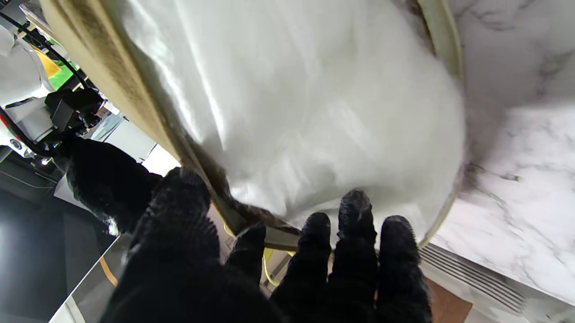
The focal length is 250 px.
Quick check: how far is pixel x=80, y=250 from pixel x=37, y=227?
(A) 0.72m
(B) 1.21m

A

Depth estimate for pixel x=37, y=227, please.
(A) 3.82m
(B) 6.18m
(C) 2.37m
(D) 1.46m

A

Quick one: pixel x=474, y=196 nearer the lens than pixel x=443, y=32?
(A) Yes
(B) No

B

Which is at a greater distance from the camera, pixel x=18, y=271 or pixel x=53, y=234?
(A) pixel x=18, y=271
(B) pixel x=53, y=234

B

In this photo, does pixel x=58, y=240 lie less than 3m from the point the shot was taken from?
(A) Yes
(B) No

B

how far between pixel x=58, y=240 and pixel x=474, y=196
(A) 2.67m
(B) 3.78m
(C) 5.35m
(D) 7.58m

C

